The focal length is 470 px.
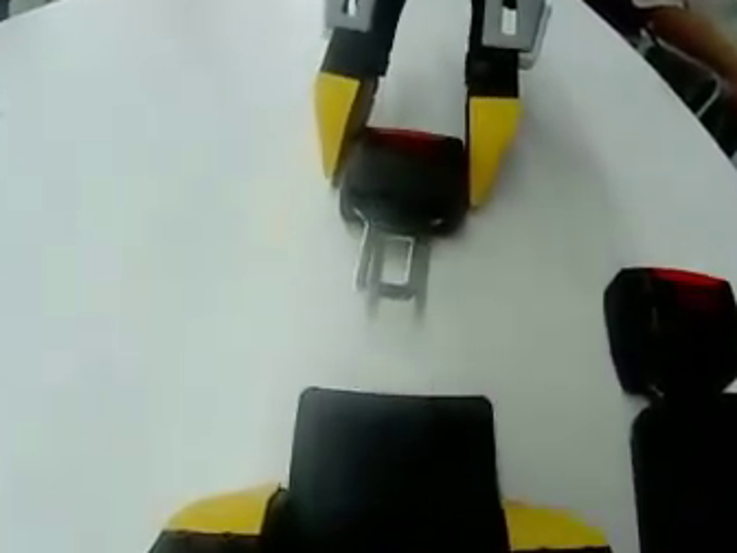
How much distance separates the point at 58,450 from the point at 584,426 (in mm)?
186

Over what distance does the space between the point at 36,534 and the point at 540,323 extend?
20.2 cm

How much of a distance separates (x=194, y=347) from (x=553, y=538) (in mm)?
133

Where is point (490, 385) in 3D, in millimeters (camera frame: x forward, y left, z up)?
(152, -42, -37)

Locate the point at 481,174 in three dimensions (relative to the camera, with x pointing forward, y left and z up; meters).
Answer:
(0.190, -0.048, 0.043)

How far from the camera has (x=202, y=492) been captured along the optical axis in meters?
0.128

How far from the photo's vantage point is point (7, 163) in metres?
0.246

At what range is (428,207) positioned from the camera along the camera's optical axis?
18.3cm

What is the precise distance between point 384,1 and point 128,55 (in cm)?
27.8

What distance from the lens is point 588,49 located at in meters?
0.351

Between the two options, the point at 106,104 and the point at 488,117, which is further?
the point at 106,104

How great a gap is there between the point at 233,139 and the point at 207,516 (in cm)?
20.6

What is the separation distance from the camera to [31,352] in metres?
0.156

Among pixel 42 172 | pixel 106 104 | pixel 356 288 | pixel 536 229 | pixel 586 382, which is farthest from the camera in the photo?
pixel 106 104

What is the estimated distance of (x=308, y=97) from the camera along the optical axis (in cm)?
27.3

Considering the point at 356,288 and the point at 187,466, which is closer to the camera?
the point at 187,466

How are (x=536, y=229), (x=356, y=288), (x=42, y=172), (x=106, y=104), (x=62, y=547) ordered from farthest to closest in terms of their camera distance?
(x=106, y=104) → (x=42, y=172) → (x=536, y=229) → (x=356, y=288) → (x=62, y=547)

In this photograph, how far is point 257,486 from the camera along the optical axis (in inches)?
5.13

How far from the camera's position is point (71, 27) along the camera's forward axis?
0.438 m

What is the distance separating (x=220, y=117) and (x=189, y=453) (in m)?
0.200

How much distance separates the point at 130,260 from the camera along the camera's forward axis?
7.41 inches

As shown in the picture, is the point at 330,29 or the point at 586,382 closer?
the point at 586,382

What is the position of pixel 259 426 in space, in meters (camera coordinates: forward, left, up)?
(0.143, 0.035, -0.049)
